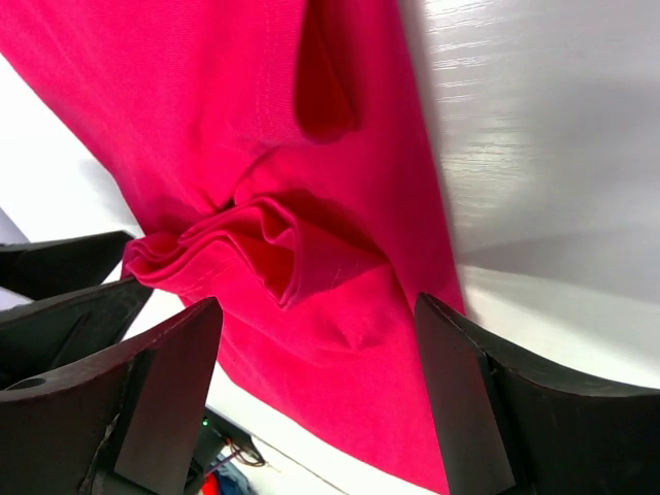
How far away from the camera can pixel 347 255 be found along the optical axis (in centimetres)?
16.4

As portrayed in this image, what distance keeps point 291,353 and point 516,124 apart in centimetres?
18.4

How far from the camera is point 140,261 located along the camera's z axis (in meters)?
0.233

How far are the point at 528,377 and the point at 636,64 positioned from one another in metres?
0.075

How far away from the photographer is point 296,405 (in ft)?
0.921

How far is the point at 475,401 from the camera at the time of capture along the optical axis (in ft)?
0.289

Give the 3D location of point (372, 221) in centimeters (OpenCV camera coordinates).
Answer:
(1.6, -1.1, 15.7)

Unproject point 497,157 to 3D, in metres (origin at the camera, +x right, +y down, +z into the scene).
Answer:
(0.050, -0.028, 0.122)

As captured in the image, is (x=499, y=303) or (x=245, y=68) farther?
(x=499, y=303)

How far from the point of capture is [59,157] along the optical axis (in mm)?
334

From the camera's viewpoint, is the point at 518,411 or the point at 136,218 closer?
the point at 518,411

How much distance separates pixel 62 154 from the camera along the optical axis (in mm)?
324

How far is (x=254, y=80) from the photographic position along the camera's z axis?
0.131 m

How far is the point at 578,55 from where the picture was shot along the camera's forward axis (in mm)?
95

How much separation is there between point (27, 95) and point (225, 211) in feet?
0.687

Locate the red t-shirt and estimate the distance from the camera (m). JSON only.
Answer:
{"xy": [206, 103], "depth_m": 0.160}

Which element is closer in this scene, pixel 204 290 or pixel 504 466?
pixel 504 466
